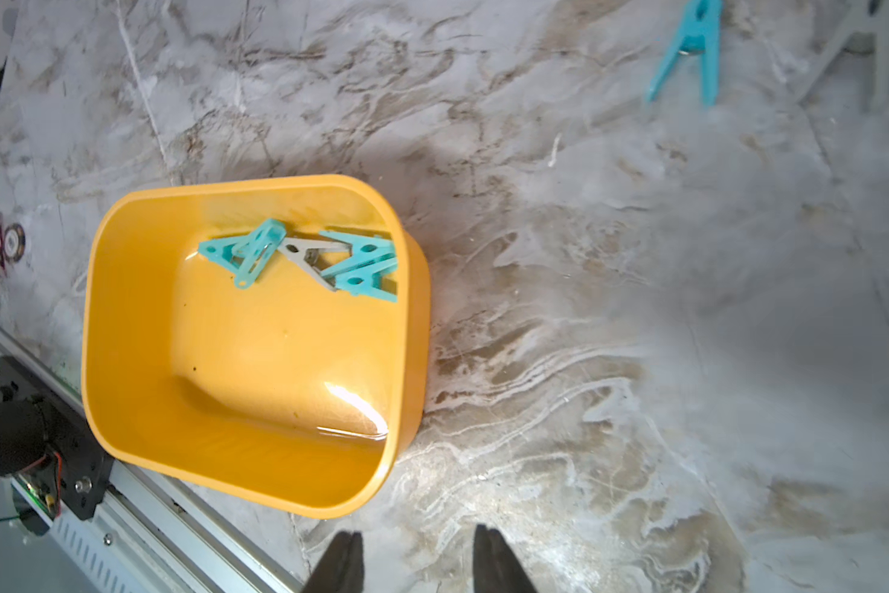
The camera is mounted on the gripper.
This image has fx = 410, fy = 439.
| end-effector offset to the teal clothespin at (699, 32) | right: 13.2 cm, up: 11.5 cm, forward: 16.9 cm |
| the grey clothespin at (872, 15) approach-axis distance ahead of gripper | 14.4 cm |
| hand lateral shift for the grey clothespin at (872, 15) | right: 18.8 cm |
| the grey clothespin at (872, 15) vertical alignment error from the tool axis, hand camera | up: 11.8 cm |
